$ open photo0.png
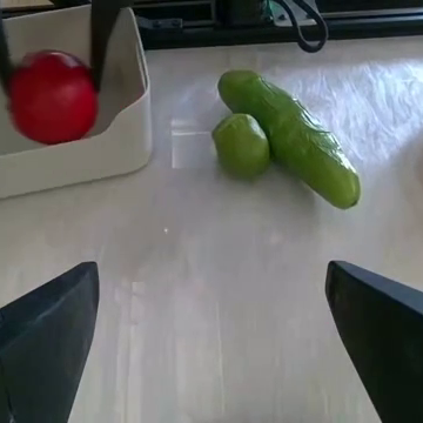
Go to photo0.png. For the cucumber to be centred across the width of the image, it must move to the left.
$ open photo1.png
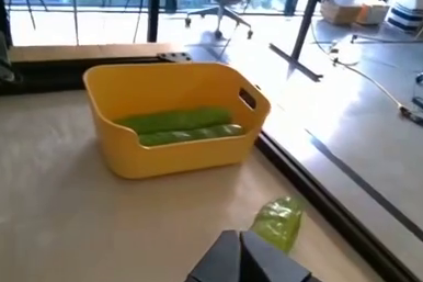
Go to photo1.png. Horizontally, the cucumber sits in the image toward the right.
